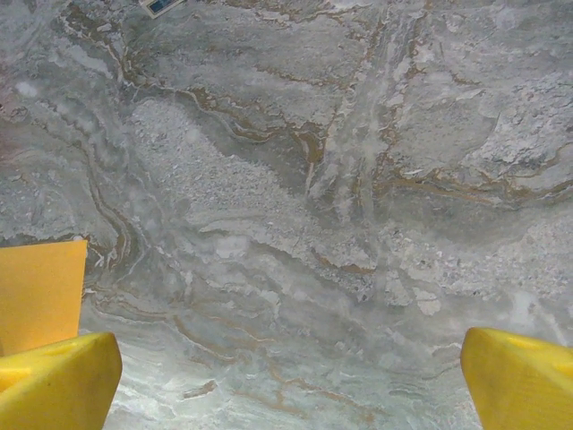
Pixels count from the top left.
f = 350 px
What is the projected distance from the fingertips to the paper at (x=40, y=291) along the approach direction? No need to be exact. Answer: 153 millimetres
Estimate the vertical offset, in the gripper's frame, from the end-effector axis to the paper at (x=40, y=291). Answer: down by 99 millimetres
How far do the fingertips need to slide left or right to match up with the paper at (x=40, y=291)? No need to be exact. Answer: left by 195 millimetres
